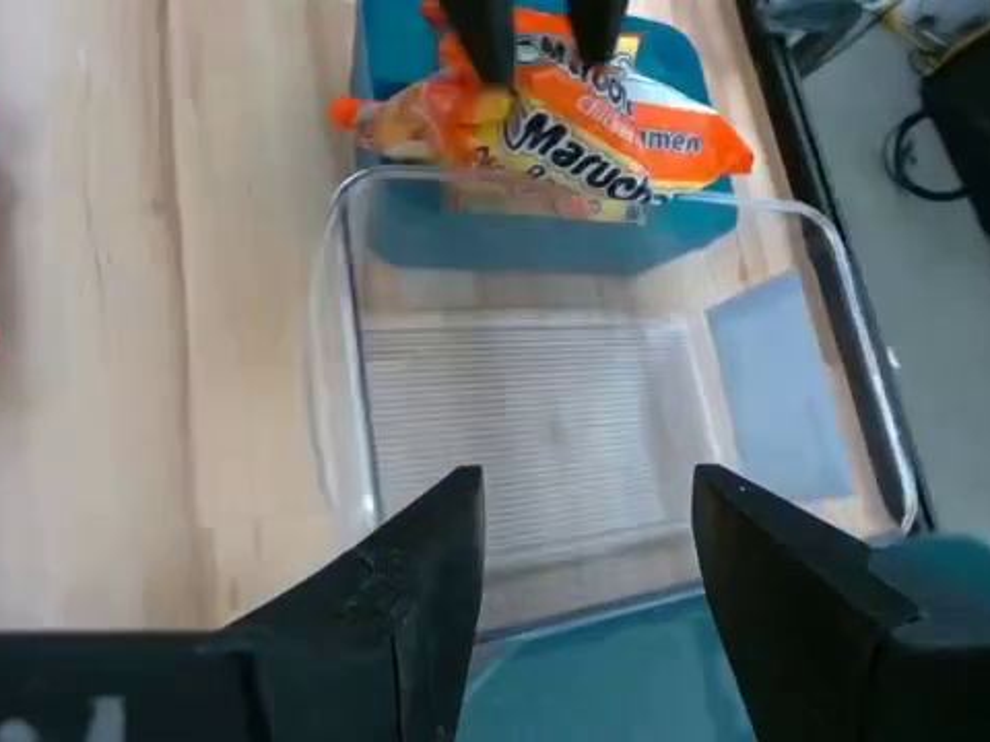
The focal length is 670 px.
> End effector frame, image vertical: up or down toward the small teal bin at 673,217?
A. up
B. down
A. up
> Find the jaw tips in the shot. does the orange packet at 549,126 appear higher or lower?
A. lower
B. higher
B. higher
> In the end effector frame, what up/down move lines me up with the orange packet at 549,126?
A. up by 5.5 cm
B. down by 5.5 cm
A. up by 5.5 cm
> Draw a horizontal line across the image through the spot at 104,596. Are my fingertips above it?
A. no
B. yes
B. yes
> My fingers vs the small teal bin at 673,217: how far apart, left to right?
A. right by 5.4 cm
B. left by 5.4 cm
A. right by 5.4 cm
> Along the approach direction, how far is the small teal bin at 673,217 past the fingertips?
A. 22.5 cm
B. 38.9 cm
A. 22.5 cm
